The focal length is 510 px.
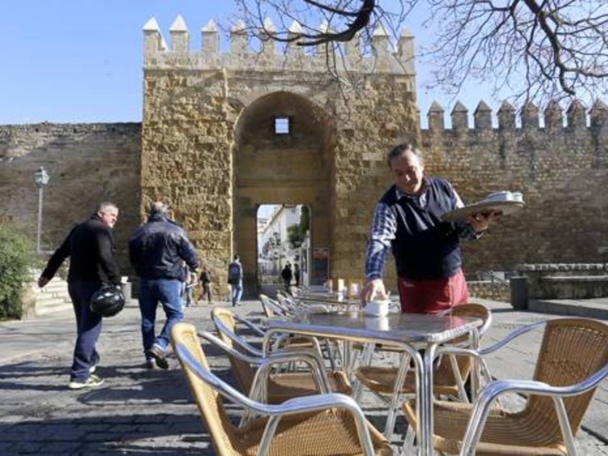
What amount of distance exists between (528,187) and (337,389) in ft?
62.4

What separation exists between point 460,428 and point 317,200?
1541 cm

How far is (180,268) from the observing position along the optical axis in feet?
16.0

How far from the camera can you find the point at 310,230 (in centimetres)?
1724

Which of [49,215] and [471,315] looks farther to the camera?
[49,215]

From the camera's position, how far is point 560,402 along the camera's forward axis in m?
1.41

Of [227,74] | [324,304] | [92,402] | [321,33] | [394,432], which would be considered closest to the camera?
[394,432]

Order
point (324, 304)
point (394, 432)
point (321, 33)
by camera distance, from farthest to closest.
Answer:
point (321, 33) → point (324, 304) → point (394, 432)

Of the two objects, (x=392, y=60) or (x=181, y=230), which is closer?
(x=181, y=230)

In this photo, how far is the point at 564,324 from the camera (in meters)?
1.81

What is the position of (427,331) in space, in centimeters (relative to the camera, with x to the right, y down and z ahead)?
(40, 34, 168)

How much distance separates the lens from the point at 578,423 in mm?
1531

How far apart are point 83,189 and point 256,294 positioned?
7.48 metres

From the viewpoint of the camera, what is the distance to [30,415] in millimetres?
3141

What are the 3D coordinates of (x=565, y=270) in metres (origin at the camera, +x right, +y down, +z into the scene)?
(5.19, 0.83, 10.24)

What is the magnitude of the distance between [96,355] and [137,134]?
15.1 metres

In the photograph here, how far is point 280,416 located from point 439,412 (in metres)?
0.94

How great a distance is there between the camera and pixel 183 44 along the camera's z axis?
1493cm

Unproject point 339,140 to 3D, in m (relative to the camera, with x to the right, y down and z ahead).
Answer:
(1.06, -2.59, 15.14)

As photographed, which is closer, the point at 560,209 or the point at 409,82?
the point at 409,82

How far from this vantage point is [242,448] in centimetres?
160

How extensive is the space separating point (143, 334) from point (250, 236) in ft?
40.3

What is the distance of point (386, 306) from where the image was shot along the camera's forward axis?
2168 millimetres
